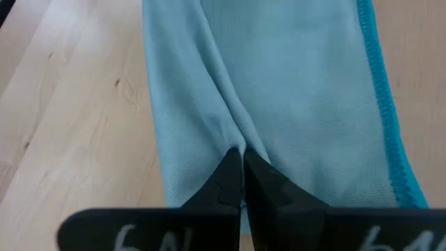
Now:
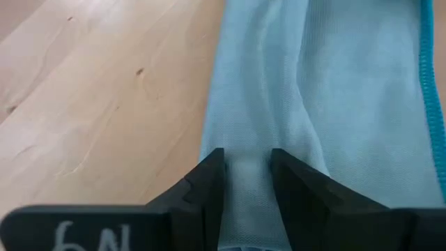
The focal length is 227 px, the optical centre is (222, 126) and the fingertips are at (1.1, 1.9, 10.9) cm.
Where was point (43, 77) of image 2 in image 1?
[43, 111]
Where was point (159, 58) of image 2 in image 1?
[130, 64]
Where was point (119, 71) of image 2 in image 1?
[100, 87]
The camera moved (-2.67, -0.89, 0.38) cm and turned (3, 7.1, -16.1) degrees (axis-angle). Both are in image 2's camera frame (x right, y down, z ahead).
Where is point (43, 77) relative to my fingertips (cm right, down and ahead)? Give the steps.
Same point in image 1: (43, 111)
Lens distortion: small
With the camera's turn undone = (43, 111) rotated by (-3, -7.1, 16.1) degrees = (6, 63)
Disparity in x = 6 − 43 = -37 px
Pixels from centre = 6 − 222 = -216 px
Depth = (focal length × move right − pixels from centre × move ahead) ÷ disparity = (227 × (-2.67) − (-216) × 0.38) ÷ (-37) = (-606.09 − (-82.08)) ÷ (-37) = -524.01 ÷ (-37) = 14.2 cm
Right of the camera ≈ -11.4 cm
Down from the camera ≈ -3.1 cm
Offset = (right, down, depth) − fingertips = (-11.4, -3.1, 14.2) − (1.1, 1.9, 10.9) = (-12.5, -5.0, 3.3) cm
Between the fingers? no
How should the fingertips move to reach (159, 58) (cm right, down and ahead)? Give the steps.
Same point in image 1: (130, 64)
Lens distortion: small
With the camera's turn undone = (130, 64) rotated by (-3, -7.1, 16.1) degrees = (118, 46)
Disparity in x = 118 − 159 = -41 px
Pixels from centre = 118 − 222 = -104 px
Depth = (focal length × move right − pixels from centre × move ahead) ÷ disparity = (227 × (-2.67) − (-104) × 0.38) ÷ (-41) = (-606.09 − (-39.52)) ÷ (-41) = -566.57 ÷ (-41) = 13.8 cm
Right of the camera = (x − centre x) × depth ÷ focal length = (159 − 222) × 13.8 ÷ 227 = -3.8 cm
Down from the camera = (y − centre y) × depth ÷ focal length = (58 − 126) × 13.8 ÷ 227 = -4.1 cm
Offset = (right, down, depth) − fingertips = (-3.8, -4.1, 13.8) − (1.1, 1.9, 10.9) = (-4.9, -6.0, 2.9) cm
Between the fingers? no
